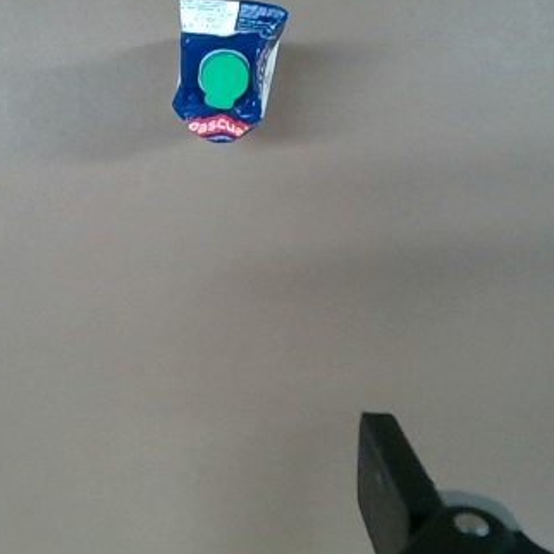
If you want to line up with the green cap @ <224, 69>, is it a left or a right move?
right
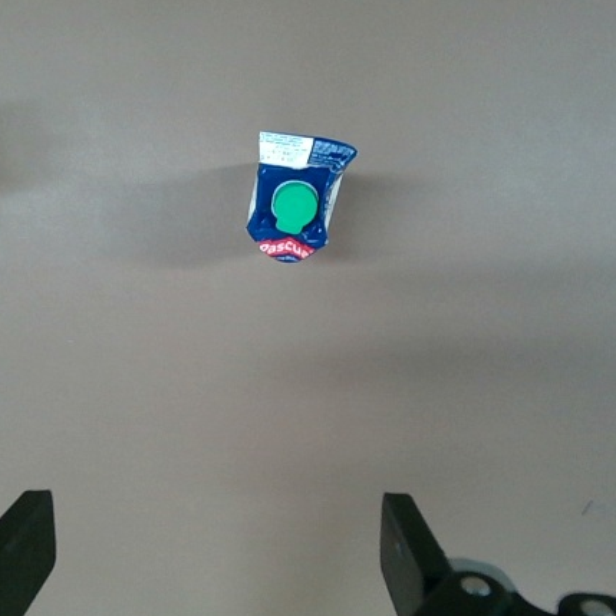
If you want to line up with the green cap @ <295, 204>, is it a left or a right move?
right
